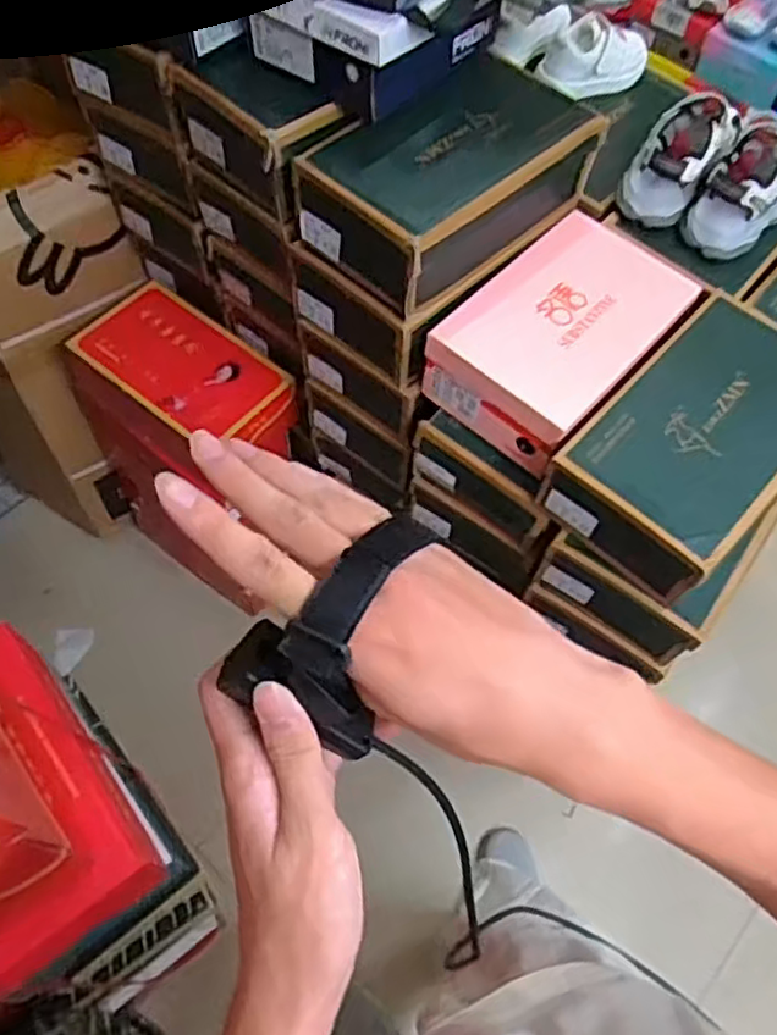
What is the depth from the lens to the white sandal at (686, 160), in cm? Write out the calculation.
Opposite edges: (723, 96), (630, 221)
Physical span across the line of sight ≈ 19.4 cm
Span in the image = sqrt((723 - 630)^2 + (221 - 96)^2) = 156 px
Focal length ≈ 800 px
Depth = focal length * physical span / span in the image = 800 * 19.4 / 156 = 99.5 cm
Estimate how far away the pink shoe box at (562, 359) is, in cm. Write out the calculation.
Opposite edges: (632, 241), (467, 427)
Physical span across the line of sight ≈ 29.8 cm
Span in the image = sqrt((632 - 467)^2 + (427 - 241)^2) = 249 px
Depth = focal length * physical span / span in the image = 800 * 29.8 / 249 = 95.7 cm
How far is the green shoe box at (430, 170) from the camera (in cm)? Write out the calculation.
Opposite edges: (323, 260), (568, 99)
Physical span across the line of sight ≈ 34.1 cm
Span in the image = sqrt((568 - 323)^2 + (260 - 99)^2) = 293 px
Depth = focal length * physical span / span in the image = 800 * 34.1 / 293 = 93.1 cm
